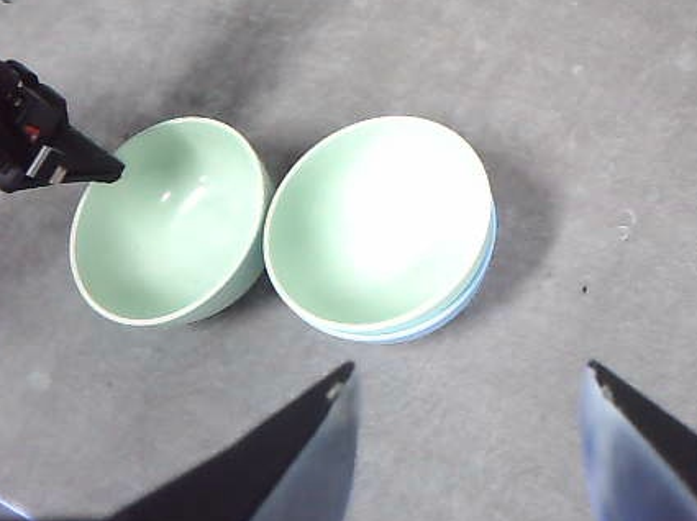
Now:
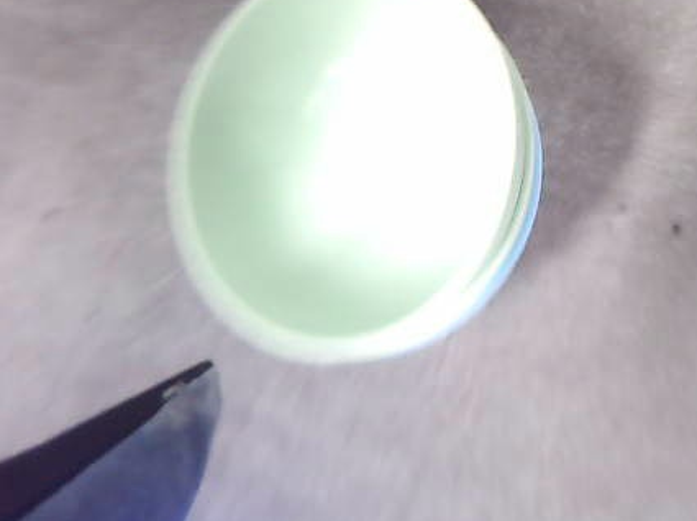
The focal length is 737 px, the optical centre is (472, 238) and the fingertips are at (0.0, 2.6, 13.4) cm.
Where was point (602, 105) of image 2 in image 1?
[536, 212]
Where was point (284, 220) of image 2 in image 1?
[324, 263]
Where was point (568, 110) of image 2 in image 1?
[513, 214]
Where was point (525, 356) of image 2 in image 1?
[481, 374]
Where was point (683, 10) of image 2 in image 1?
[587, 157]
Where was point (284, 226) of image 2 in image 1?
[323, 267]
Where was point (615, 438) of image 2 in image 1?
[542, 427]
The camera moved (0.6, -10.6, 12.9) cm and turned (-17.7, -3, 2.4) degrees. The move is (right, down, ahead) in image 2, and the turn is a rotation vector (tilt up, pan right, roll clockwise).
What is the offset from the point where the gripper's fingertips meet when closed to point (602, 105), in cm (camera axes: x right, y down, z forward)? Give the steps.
Same point in image 1: (536, 212)
Lens distortion: small
Without the rotation = (536, 212) rotated by (17.7, 3, -2.4) degrees = (574, -31)
Shift in y = -31 - 105 = -136 px
Pixels from centre = -31 - 238 = -269 px
Depth = (focal length * move down - pixels from centre * move ahead) / shift = (737 * (-10.6) - (-269) * 12.9) / (-136) = (-7812.2 - (-3470.1)) / (-136) = -4342.1 / (-136) = 31.9 cm
Right of the camera = (x - centre x) * depth / focal length = (602 - 472) * 31.9 / 737 = 5.6 cm
Down from the camera = (y - centre y) * depth / focal length = (105 - 238) * 31.9 / 737 = -5.8 cm
From the fingertips = (right, down, depth) - fingertips = (5.6, -5.8, 31.9) - (0.0, 2.6, 13.4) = (5.6, -8.4, 18.5) cm
Between the fingers? no
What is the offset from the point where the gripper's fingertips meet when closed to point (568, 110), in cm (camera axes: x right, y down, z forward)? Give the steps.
Same point in image 1: (513, 214)
Lens distortion: small
Without the rotation = (513, 214) rotated by (17.7, 3, -2.4) degrees = (550, -27)
Shift in y = -27 - 110 = -137 px
Pixels from centre = -27 - 238 = -265 px
Depth = (focal length * move down - pixels from centre * move ahead) / shift = (737 * (-10.6) - (-265) * 12.9) / (-137) = (-7812.2 - (-3418.5)) / (-137) = -4393.7 / (-137) = 32.1 cm
Right of the camera = (x - centre x) * depth / focal length = (568 - 472) * 32.1 / 737 = 4.2 cm
Down from the camera = (y - centre y) * depth / focal length = (110 - 238) * 32.1 / 737 = -5.6 cm
From the fingertips = (right, down, depth) - fingertips = (4.2, -5.6, 32.1) - (0.0, 2.6, 13.4) = (4.2, -8.2, 18.7) cm
Between the fingers? no
